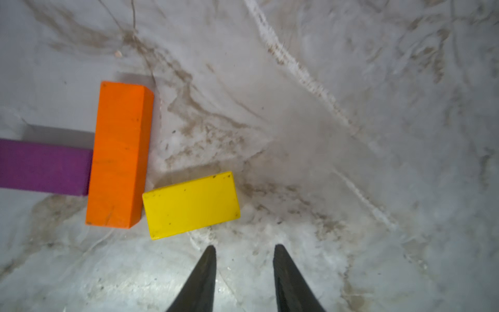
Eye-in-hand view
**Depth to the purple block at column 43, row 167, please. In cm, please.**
It's roughly 11.1 centimetres from the lens.

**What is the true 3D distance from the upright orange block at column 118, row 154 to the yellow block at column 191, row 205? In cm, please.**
Best guess: 5.6 centimetres.

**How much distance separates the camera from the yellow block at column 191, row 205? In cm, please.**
Around 11.7 centimetres.

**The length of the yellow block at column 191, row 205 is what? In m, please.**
Best guess, 0.061 metres.

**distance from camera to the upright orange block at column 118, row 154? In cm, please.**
Depth: 11.4 centimetres.

